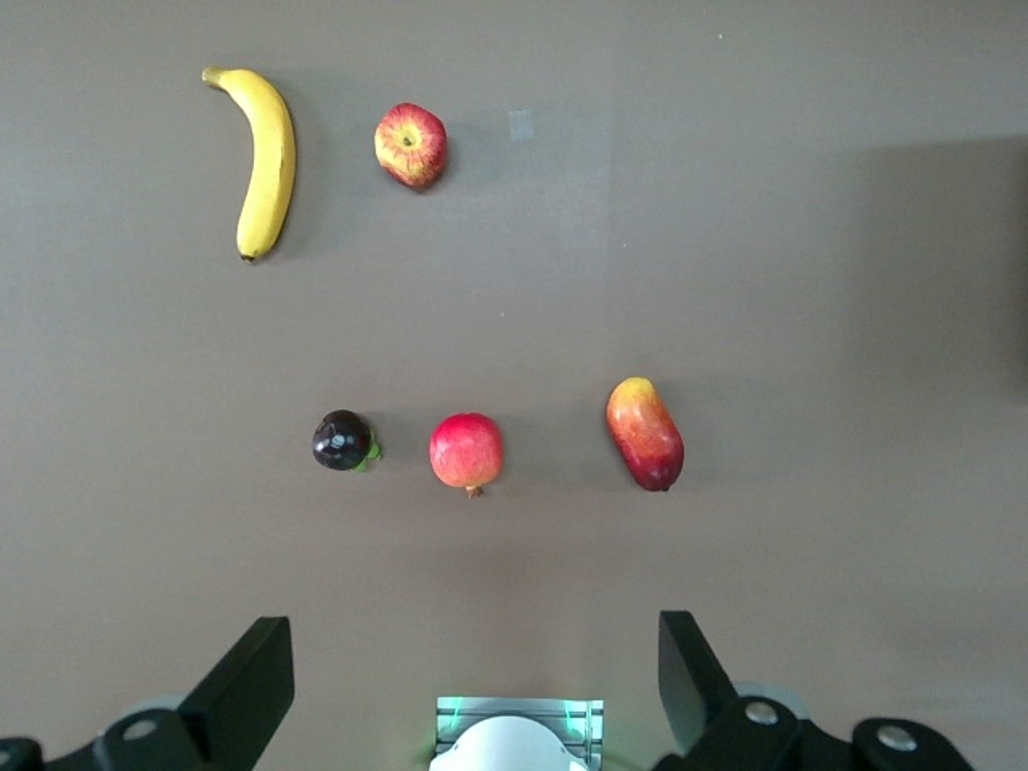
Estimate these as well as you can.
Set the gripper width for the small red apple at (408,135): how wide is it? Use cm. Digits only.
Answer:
7.1
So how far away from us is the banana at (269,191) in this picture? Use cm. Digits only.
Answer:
61.3
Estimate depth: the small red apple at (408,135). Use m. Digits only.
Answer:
0.580
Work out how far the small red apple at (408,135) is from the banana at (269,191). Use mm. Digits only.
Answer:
154
